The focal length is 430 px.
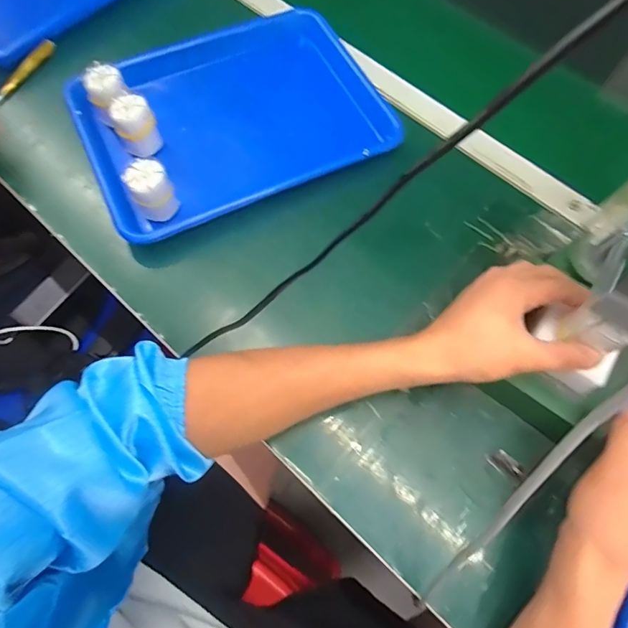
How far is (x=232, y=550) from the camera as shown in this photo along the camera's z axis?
0.535 metres

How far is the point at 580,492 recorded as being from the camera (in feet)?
1.016

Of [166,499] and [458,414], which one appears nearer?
[458,414]

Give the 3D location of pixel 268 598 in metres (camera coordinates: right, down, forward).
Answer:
(-0.059, 0.366, 0.564)

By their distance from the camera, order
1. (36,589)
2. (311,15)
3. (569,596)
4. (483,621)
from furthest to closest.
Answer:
(311,15), (483,621), (569,596), (36,589)

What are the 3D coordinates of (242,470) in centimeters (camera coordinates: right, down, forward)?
(-9.5, 20.5, 56.9)

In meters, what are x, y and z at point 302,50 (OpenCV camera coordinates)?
(-0.016, -0.343, 0.553)

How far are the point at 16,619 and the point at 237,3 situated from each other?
80.6cm

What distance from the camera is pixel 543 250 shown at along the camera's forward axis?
0.470m

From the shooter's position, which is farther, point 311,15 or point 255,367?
point 311,15

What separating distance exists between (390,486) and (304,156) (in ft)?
1.398

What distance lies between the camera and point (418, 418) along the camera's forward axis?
0.400 meters

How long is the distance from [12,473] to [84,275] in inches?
18.14

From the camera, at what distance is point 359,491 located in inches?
14.72

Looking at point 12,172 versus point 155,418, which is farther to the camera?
point 12,172

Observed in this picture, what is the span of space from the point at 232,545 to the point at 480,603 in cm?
30.0

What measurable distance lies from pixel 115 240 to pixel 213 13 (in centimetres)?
46.5

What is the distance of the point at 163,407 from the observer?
30.9cm

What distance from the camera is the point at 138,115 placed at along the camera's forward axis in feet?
1.431

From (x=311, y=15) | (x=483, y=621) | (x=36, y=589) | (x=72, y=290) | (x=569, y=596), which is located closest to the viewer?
(x=36, y=589)

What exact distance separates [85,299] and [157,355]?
15.25 inches

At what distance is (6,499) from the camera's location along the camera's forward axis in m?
0.235

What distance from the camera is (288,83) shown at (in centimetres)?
56.5
